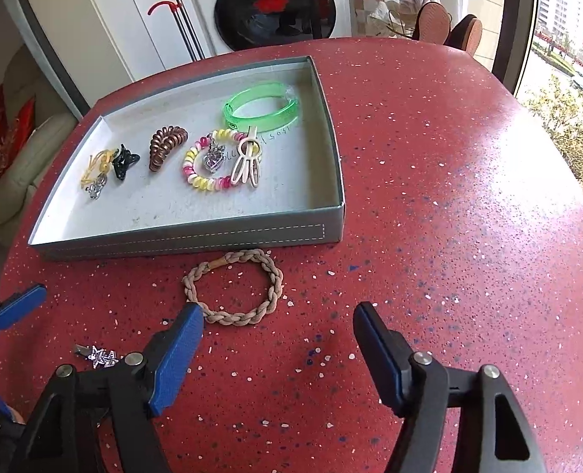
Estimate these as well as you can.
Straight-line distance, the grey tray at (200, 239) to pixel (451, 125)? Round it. Roughly 25 cm in a straight line.
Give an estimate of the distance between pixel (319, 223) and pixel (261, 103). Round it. Roughly 17 cm in a straight line.
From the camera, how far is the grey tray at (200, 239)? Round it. It's about 15 cm away.
